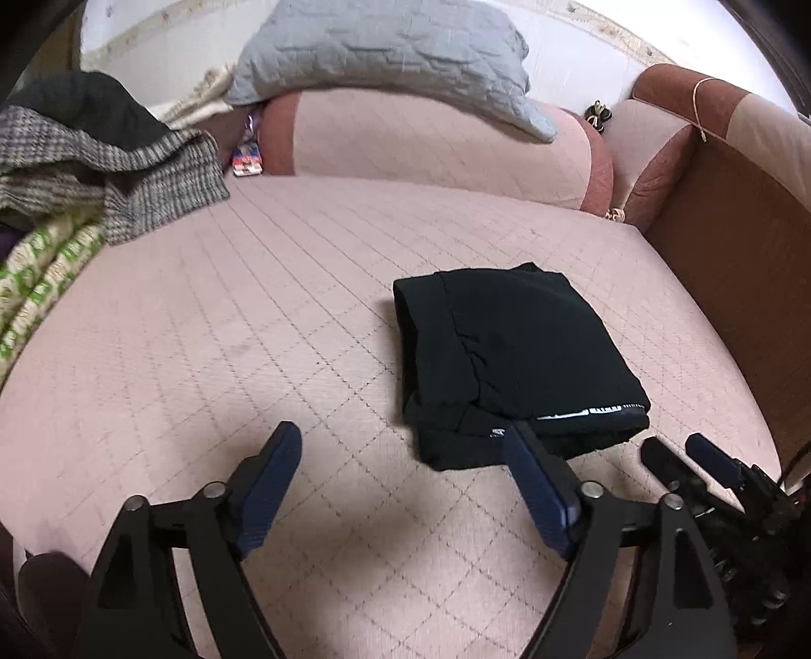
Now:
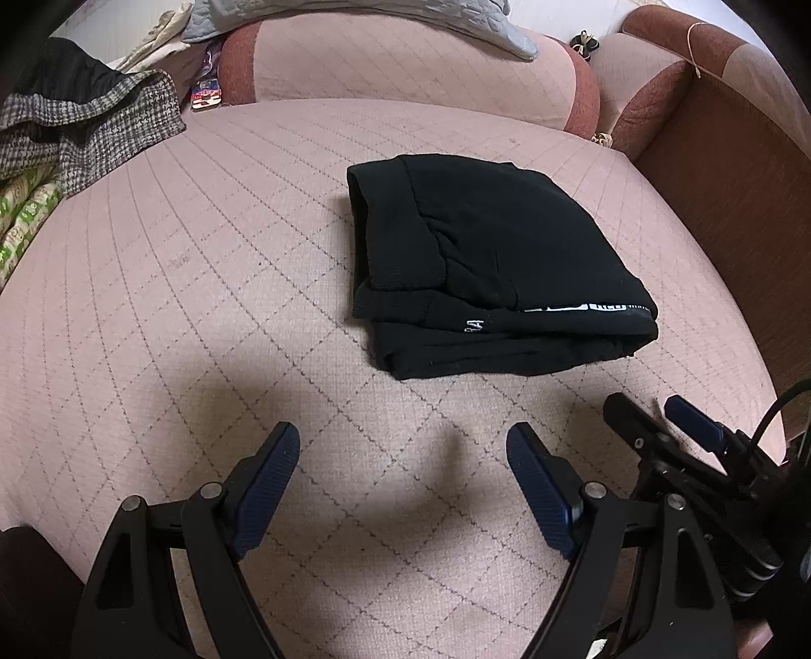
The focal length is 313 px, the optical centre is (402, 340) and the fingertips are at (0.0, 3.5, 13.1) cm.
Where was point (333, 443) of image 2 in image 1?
[385, 518]
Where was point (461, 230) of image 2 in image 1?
[490, 353]
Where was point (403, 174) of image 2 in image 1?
[441, 290]
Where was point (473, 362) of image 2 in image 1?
[494, 458]
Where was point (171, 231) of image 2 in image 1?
[228, 316]
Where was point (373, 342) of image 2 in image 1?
[418, 442]
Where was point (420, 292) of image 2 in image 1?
[456, 406]
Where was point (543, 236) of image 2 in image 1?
[556, 350]
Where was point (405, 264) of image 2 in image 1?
[446, 385]
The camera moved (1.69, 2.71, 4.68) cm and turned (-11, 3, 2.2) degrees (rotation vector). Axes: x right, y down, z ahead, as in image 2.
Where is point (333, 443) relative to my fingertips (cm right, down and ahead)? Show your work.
Same point in image 1: (385, 518)
Lens distortion: large, but it has little effect on this depth
With the camera's turn undone = (385, 518) rotated by (11, -3, -2.2) degrees = (376, 447)
Shift in x = 376 - 333 = 43 px
Pixels from centre = 376 - 402 = -26 px
Depth = (focal length * move right - pixels from centre * move ahead) / shift = (313 * 1.69 - (-26) * 4.68) / 43 = (528.97 - (-121.68)) / 43 = 650.65 / 43 = 15.1 cm
Right of the camera ~ -3.5 cm
Down from the camera ~ 5.3 cm
Offset = (right, down, depth) - fingertips = (-3.5, 5.3, 15.1) - (0.0, 3.5, 13.1) = (-3.5, 1.8, 2.0) cm
If I closed now, would that point be between the fingertips? no
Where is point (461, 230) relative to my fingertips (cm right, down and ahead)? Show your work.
Same point in image 1: (490, 353)
Lens distortion: too large to triangulate
Estimated depth ~ 16.8 cm
Right of the camera ~ 3.3 cm
Down from the camera ~ -6.2 cm
Offset = (right, down, depth) - fingertips = (3.3, -6.2, 16.8) - (0.0, 3.5, 13.1) = (3.3, -9.7, 3.7) cm
If I closed now, would that point be between the fingertips? no
